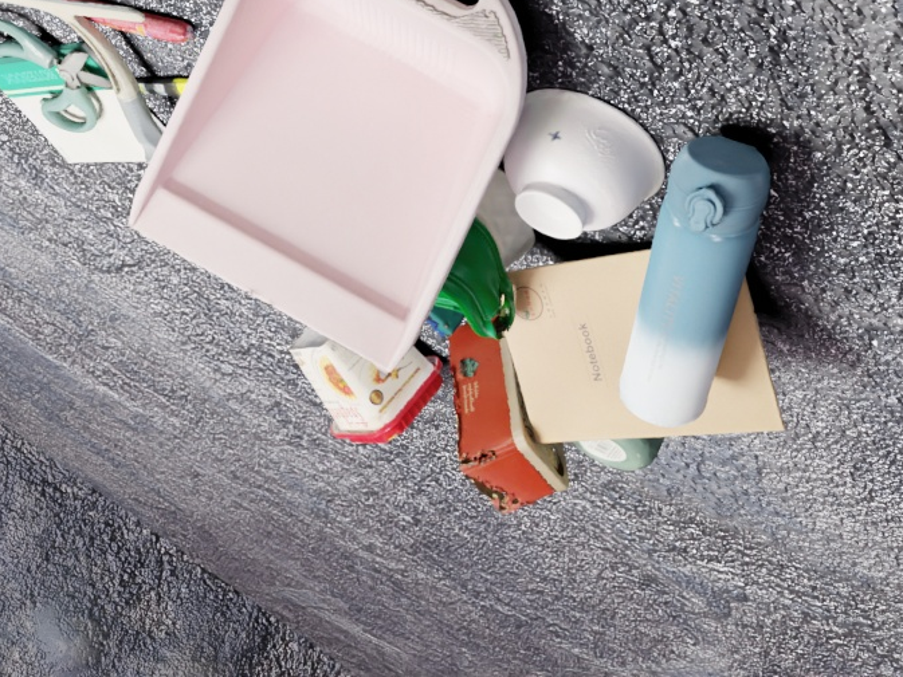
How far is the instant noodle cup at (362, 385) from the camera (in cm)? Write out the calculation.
Edge pixels: (295, 361), (440, 361)
True size parallel to the image plane ≈ 15.1 cm
Size in pixels = 440 - 295 = 145 px
Focal length ≈ 1230 px
Depth = focal length × true size / size in pixels = 1230 × 15.1 / 145 = 128.1 cm
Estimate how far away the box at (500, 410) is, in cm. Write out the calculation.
Edge pixels: (453, 332), (536, 501)
True size parallel to the image plane ≈ 16.6 cm
Size in pixels = √((536 - 453)² + (501 - 332)²) = 188 px
Depth = focal length × true size / size in pixels = 1230 × 16.6 / 188 = 108.6 cm
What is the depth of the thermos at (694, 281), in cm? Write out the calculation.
Edge pixels: (730, 138), (655, 425)
True size parallel to the image plane ≈ 19.7 cm
Size in pixels = √((730 - 655)² + (425 - 138)²) = 297 px
Depth = focal length × true size / size in pixels = 1230 × 19.7 / 297 = 81.6 cm
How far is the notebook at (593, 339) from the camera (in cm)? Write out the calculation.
Edge pixels: (507, 342), (763, 344)
True size parallel to the image plane ≈ 19.3 cm
Size in pixels = √((763 - 507)² + (344 - 342)²) = 256 px
Depth = focal length × true size / size in pixels = 1230 × 19.3 / 256 = 92.7 cm
